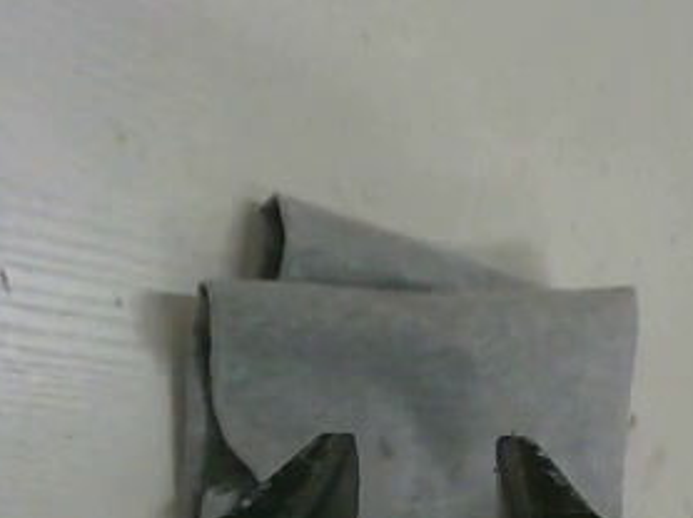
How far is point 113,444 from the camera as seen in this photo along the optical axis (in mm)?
247

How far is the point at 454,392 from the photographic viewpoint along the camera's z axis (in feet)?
1.057

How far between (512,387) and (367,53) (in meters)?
0.126

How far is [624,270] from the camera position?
0.453 m

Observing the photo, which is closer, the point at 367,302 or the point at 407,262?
the point at 367,302

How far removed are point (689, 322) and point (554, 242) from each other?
0.438 ft

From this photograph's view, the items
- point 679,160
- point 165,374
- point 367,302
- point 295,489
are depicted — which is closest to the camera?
point 295,489

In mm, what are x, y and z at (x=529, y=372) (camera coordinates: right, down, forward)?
(66, 41, 342)

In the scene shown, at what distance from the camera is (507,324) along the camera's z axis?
1.076ft

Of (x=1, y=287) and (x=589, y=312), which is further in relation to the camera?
(x=589, y=312)

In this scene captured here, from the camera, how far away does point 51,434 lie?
0.237 meters

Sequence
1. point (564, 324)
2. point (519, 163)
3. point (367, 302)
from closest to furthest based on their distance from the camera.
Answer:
point (367, 302) < point (564, 324) < point (519, 163)

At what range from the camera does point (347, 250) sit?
11.74 inches

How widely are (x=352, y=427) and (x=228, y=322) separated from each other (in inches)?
2.16

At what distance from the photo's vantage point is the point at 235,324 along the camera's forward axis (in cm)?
25.9

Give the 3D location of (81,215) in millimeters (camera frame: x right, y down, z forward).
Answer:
(-65, -10, 252)

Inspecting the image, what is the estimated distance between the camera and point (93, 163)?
0.842 ft

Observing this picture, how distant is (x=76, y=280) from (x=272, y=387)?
5.8cm

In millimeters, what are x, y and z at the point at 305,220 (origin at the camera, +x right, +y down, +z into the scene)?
(-11, -11, 290)

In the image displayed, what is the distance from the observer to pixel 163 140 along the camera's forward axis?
0.896 ft

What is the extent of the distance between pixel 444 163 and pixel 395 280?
0.225 ft

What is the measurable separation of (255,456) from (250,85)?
111 millimetres
